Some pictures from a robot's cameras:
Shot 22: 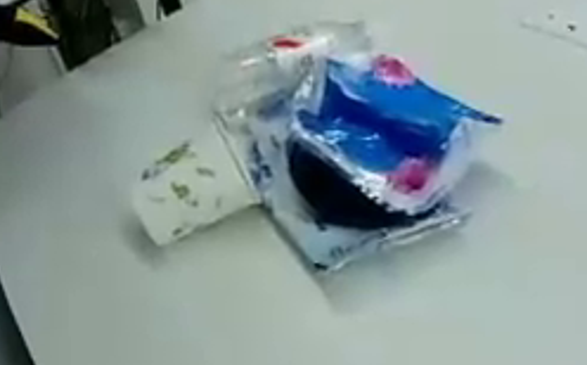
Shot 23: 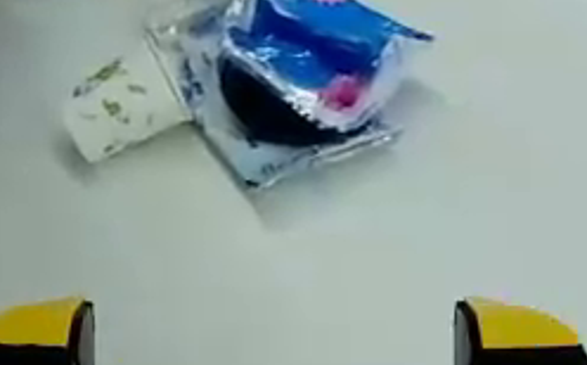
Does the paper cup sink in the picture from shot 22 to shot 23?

No

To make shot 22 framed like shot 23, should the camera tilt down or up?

Down

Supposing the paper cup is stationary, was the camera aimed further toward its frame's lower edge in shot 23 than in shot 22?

Yes

